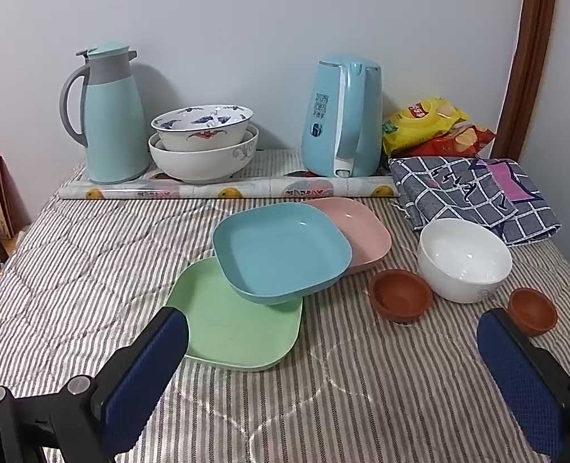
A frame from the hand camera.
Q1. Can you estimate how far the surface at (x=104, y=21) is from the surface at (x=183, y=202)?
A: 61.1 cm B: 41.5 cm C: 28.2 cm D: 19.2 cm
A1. B

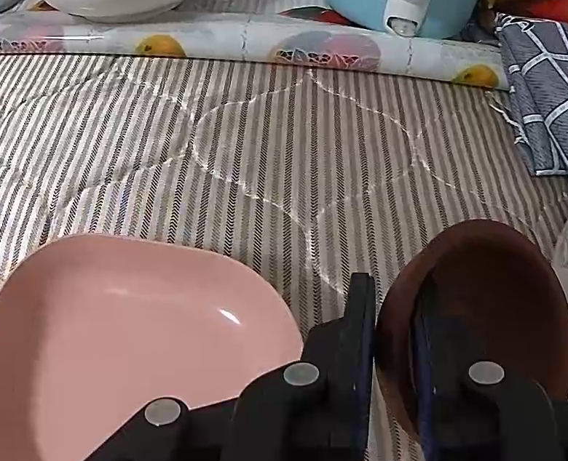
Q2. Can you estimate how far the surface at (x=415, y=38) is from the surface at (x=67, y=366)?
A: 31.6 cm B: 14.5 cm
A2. A

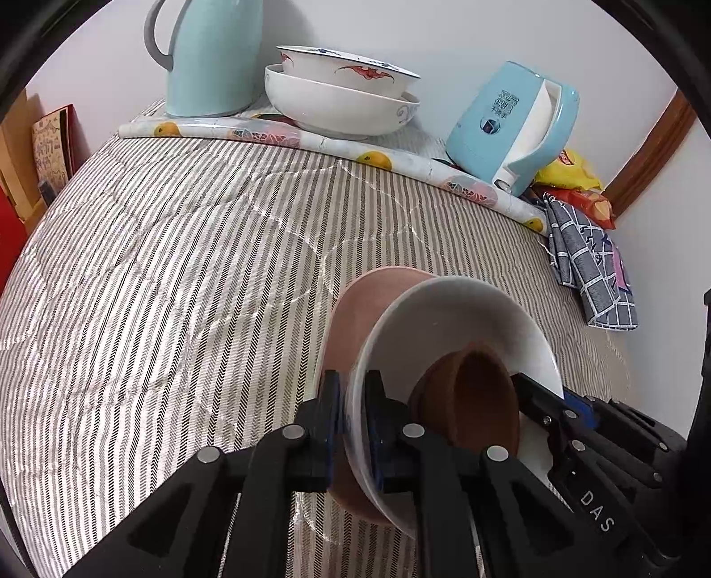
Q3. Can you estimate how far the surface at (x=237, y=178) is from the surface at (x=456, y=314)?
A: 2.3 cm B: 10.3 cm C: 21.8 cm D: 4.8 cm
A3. C

